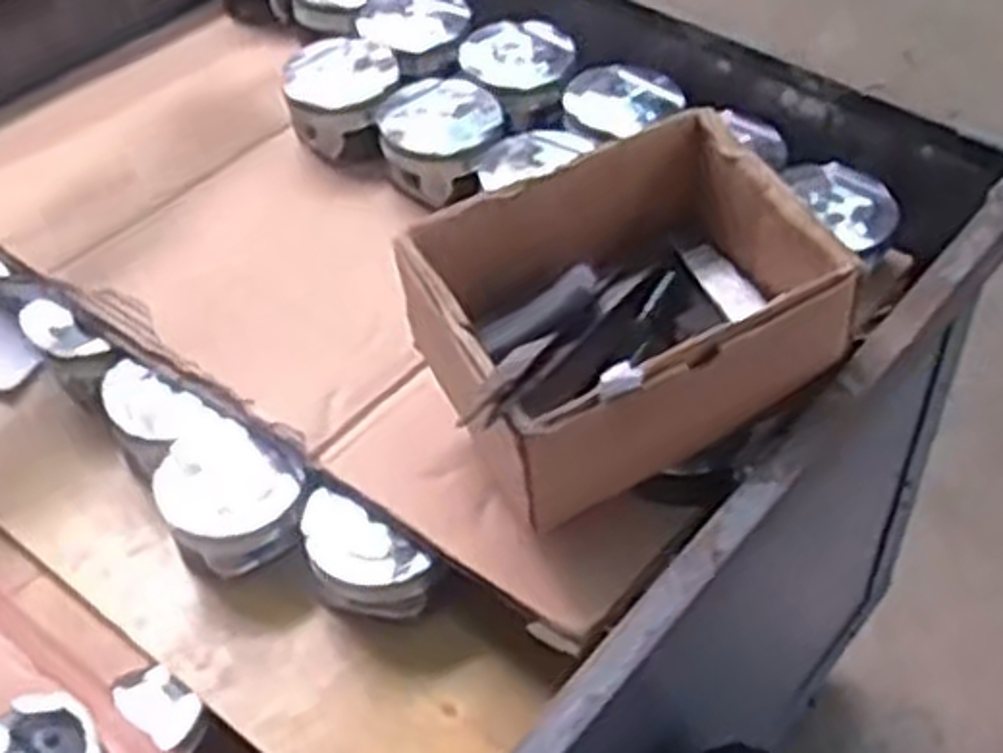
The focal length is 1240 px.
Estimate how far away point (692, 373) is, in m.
0.621
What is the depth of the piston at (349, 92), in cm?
93.0
